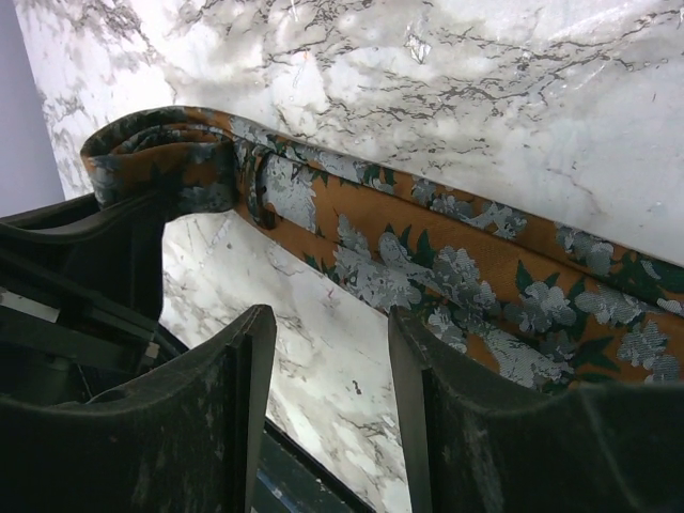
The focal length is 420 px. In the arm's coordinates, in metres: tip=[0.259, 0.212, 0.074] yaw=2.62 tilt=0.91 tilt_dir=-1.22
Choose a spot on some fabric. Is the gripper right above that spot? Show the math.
Fabric: at (557, 307)
Spot straight below the gripper: (411, 277)
Offset right in the picture ≈ 0.060 m
Offset up in the picture ≈ 0.004 m
Picture right, in the arm's axes = (cos(yaw), sin(yaw)) = (cos(2.62), sin(2.62)) = (-0.867, 0.498)
Picture up, in the arm's axes = (-sin(yaw), cos(yaw)) = (-0.498, -0.867)
Move = offset right * picture right + offset up * picture up = 0.060 * (-0.867, 0.498) + 0.004 * (-0.498, -0.867) = (-0.054, 0.026) m
Goal = tip + move = (0.259, 0.212) + (-0.054, 0.026) = (0.205, 0.238) m
Length of the move = sqrt((-0.054)^2 + 0.026^2) = 0.060 m
Lined up (within 0.02 m)? 0.060 >= 0.02, so no
